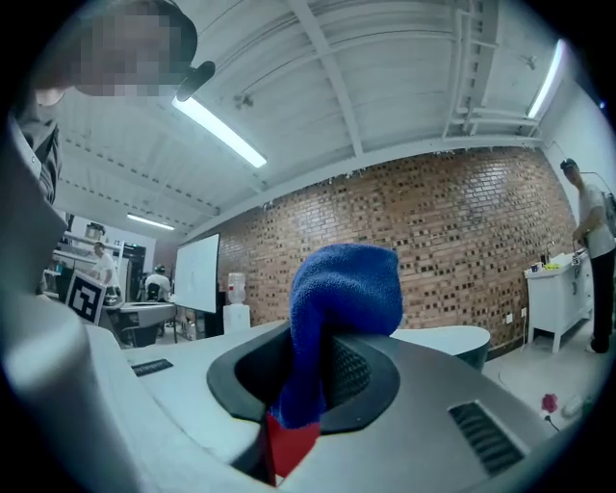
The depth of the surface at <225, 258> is 2.95 metres.
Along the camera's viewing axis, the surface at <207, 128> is 1.17 metres out.
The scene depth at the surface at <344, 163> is 2.15 metres.
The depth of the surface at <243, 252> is 2.72 metres.
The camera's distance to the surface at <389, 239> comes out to 1.59 metres.
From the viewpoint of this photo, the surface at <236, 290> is 2.18 metres away.
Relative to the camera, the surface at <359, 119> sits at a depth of 1.65 metres.
